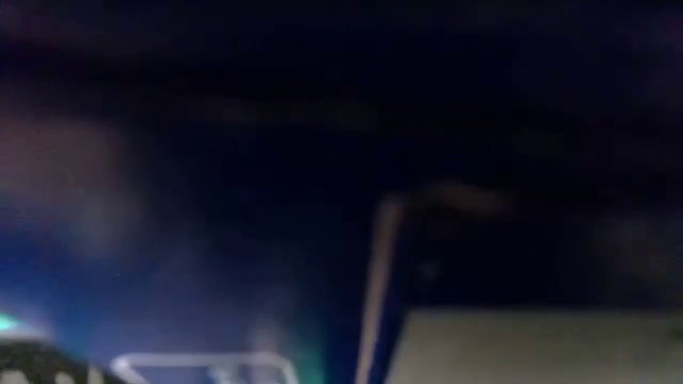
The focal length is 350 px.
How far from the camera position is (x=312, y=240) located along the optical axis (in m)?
0.050

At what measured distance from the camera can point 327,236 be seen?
0.162 feet

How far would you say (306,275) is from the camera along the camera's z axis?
0.172ft
